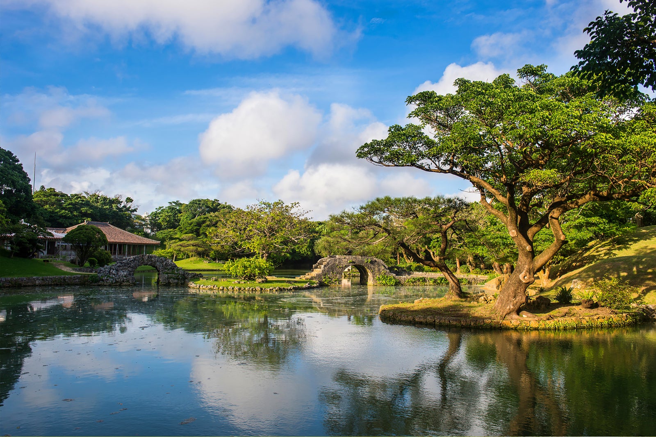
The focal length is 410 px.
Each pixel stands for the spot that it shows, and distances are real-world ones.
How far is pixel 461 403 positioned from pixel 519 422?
0.95m

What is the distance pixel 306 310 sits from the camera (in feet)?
58.5

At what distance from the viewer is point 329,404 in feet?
21.6

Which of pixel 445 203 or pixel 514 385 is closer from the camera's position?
pixel 514 385

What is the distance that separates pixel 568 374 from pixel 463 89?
30.2 ft

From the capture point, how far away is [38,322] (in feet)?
45.2

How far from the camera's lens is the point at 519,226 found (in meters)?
13.5

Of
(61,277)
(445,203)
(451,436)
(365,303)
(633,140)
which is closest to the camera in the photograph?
(451,436)

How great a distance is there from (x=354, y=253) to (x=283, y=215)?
7.18 metres

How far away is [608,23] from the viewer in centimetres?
820

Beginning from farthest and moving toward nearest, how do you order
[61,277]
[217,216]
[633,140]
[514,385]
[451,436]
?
[217,216] > [61,277] > [633,140] > [514,385] > [451,436]

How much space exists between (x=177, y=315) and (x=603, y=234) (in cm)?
2278

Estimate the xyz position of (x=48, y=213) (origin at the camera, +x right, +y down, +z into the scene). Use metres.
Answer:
(-32.46, -0.55, 47.44)

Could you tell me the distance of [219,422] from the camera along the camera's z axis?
584 cm

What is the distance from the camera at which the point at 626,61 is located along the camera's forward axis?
8.48m

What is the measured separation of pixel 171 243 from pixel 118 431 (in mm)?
47619

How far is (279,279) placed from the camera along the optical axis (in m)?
31.3

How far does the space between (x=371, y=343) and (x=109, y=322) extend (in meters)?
9.34

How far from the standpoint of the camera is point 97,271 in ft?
96.8

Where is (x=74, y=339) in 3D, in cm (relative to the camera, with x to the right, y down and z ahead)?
(-709, 337, 1141)

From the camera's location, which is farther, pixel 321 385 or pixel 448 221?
pixel 448 221

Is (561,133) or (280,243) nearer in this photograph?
(561,133)

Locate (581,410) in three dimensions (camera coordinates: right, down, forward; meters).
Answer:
(3.92, 2.96, 6.30)
